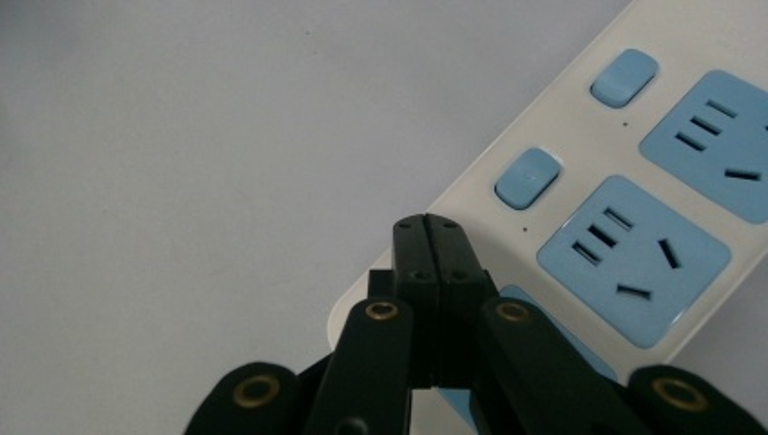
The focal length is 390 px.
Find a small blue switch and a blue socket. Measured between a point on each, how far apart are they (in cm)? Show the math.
Small blue switch: pixel (528, 178), depth ≈ 10.9 cm
Blue socket: pixel (634, 249), depth ≈ 10.0 cm
Difference in the image plane ≈ 3.1 cm
Depth difference = 10.9 - 10.0 = 0.9 cm
Distance = √(difference in the image plane² + depth difference²) = √(3.1² + 0.9²) = 3.2 cm
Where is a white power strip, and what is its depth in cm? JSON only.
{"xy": [580, 182], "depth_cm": 10.8}
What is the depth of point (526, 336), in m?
0.064
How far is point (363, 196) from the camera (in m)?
0.149
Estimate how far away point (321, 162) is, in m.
0.159
